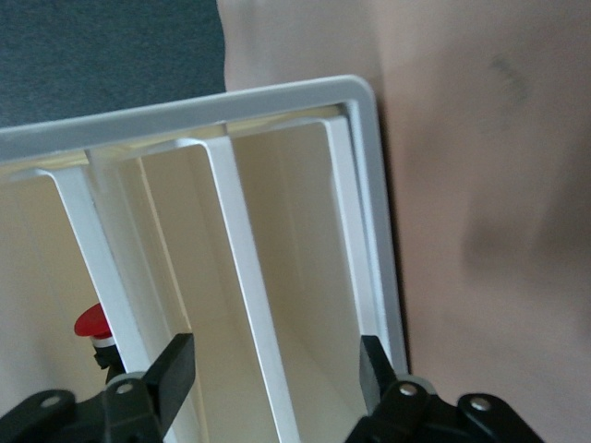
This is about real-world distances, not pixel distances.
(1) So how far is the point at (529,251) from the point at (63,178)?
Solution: 19.2 centimetres
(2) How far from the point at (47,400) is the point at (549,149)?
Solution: 17.3 centimetres
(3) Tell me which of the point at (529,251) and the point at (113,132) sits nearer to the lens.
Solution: the point at (529,251)
